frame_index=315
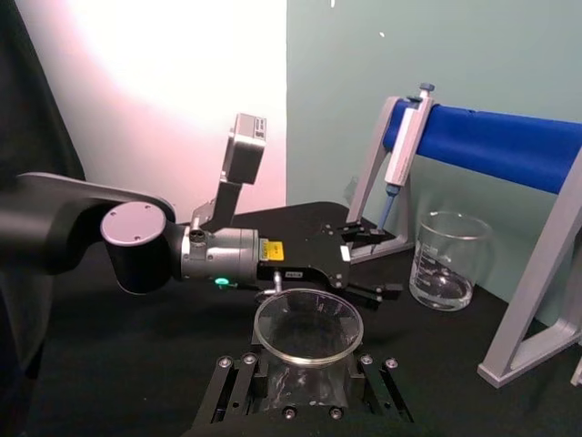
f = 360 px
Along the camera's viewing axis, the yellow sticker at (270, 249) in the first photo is 37.2cm out.
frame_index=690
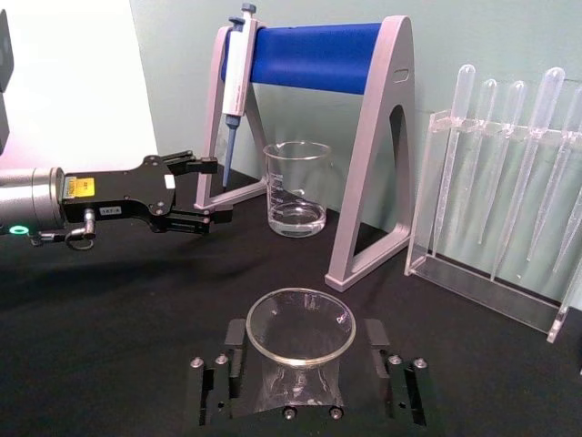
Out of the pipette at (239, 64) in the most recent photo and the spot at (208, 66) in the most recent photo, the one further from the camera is the spot at (208, 66) in the most recent photo.
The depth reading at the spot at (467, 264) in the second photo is 44.3cm.
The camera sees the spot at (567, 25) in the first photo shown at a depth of 40.4cm.
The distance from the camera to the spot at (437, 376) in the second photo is 29.8cm.
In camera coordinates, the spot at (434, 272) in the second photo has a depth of 42.0cm.
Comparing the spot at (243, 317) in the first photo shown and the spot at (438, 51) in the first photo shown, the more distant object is the spot at (438, 51) in the first photo shown.
